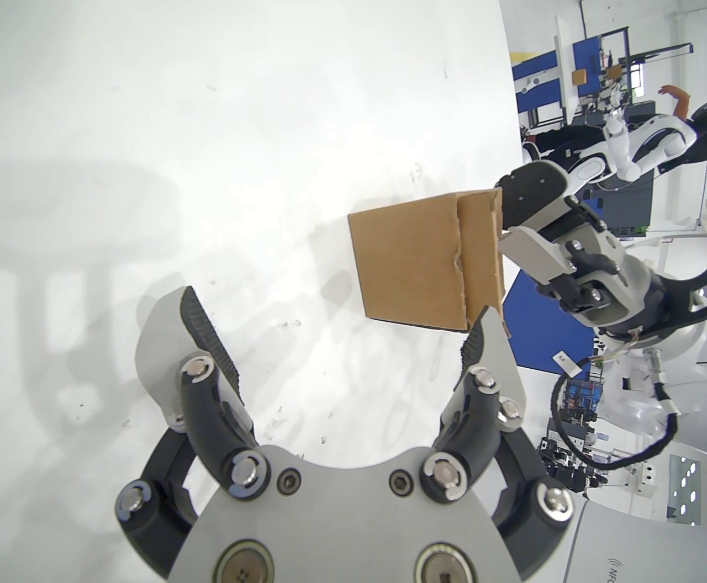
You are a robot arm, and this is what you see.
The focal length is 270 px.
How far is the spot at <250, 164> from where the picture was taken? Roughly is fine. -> Approximately 0.14m.
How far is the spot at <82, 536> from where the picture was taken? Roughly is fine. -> Approximately 0.10m.
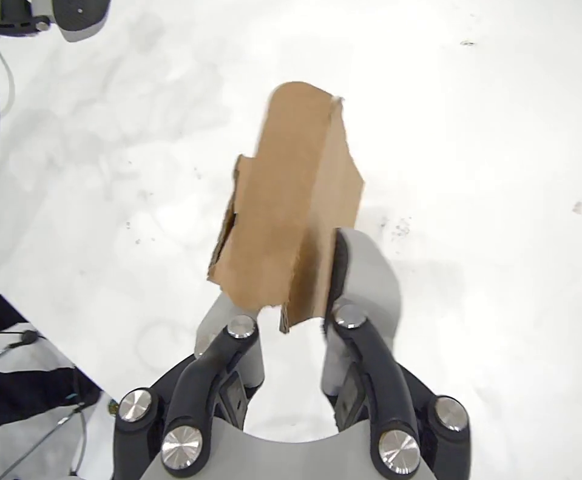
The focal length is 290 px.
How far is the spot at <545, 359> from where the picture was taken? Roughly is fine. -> Approximately 0.20m.
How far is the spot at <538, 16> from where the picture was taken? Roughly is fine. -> Approximately 0.22m.
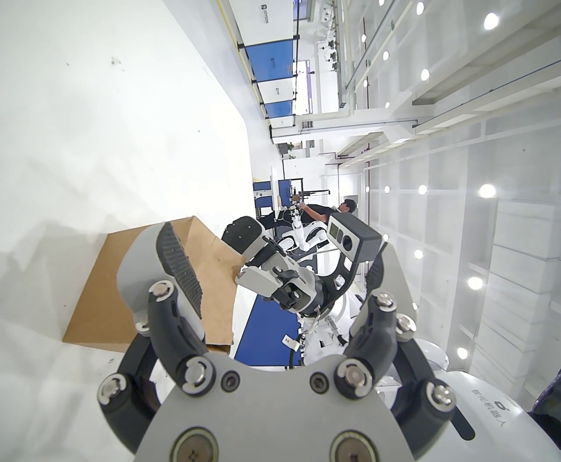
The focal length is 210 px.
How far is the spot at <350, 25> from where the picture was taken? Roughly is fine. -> Approximately 5.03m.
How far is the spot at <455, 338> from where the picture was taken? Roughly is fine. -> Approximately 4.15m.
